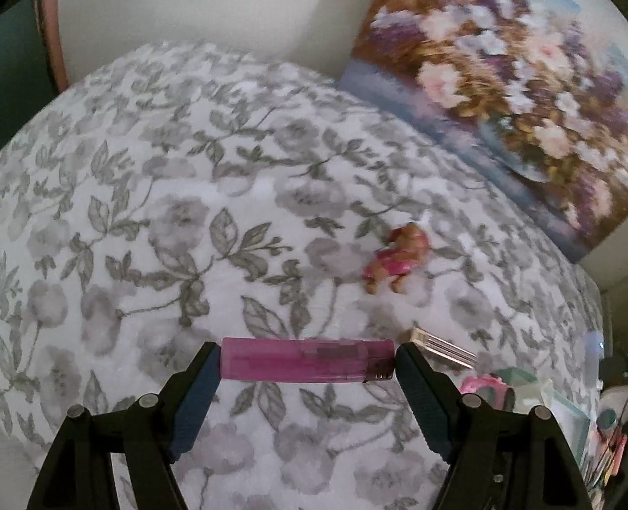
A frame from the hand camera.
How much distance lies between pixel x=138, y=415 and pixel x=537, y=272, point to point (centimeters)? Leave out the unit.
50.0
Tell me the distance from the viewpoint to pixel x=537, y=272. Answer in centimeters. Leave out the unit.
33.5
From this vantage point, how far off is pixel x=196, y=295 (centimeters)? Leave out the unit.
21.5
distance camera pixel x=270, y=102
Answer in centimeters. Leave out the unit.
35.7
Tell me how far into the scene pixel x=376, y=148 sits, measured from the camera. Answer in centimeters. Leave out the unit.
35.3
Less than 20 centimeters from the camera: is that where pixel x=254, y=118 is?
no
